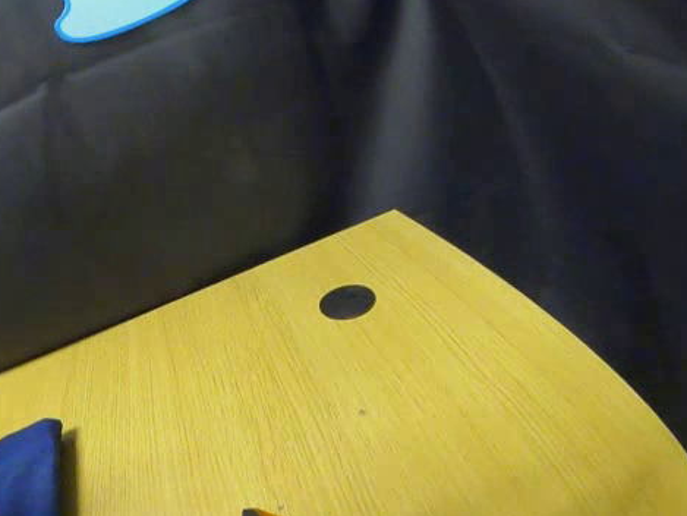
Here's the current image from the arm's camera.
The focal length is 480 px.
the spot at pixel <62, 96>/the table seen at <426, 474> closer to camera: table seen at <426, 474>
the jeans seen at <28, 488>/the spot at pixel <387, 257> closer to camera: jeans seen at <28, 488>
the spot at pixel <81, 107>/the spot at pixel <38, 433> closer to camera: spot at pixel <38, 433>
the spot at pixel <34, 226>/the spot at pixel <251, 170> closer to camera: spot at pixel <34, 226>
